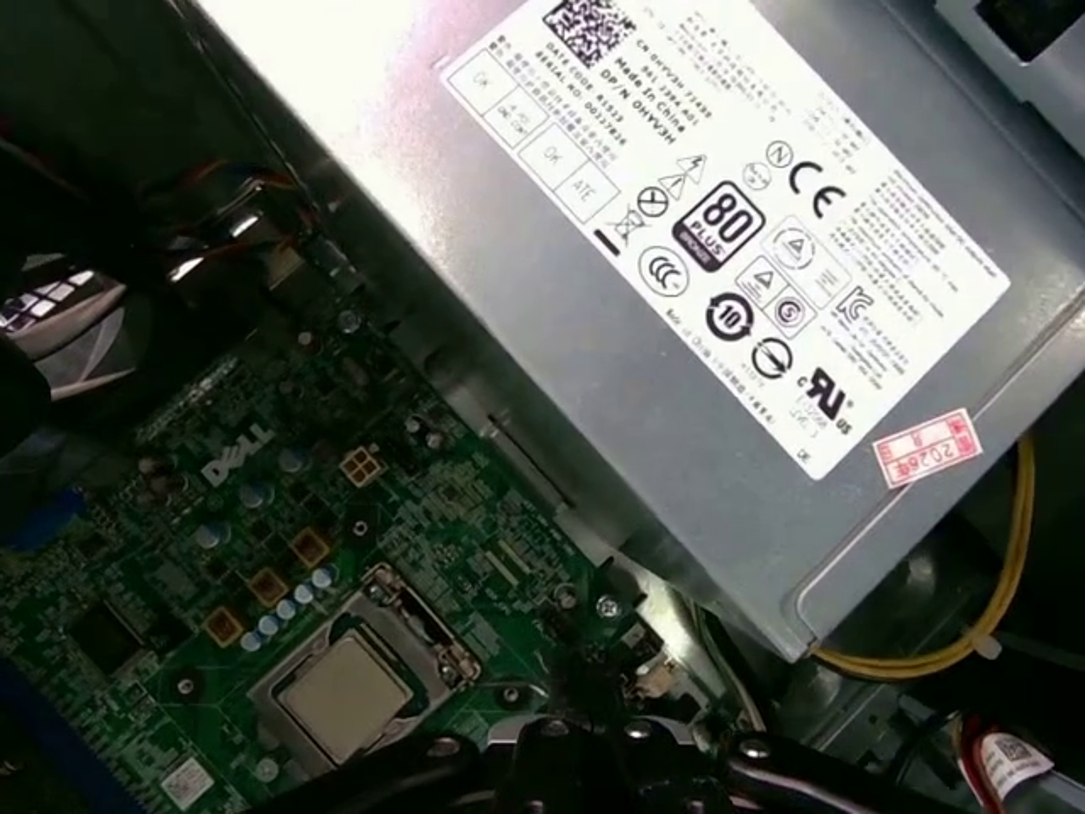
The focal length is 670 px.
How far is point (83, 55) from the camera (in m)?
0.122
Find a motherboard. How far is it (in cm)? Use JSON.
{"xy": [311, 575], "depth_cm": 22.1}
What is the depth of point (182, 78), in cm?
13.6
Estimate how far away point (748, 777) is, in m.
0.099
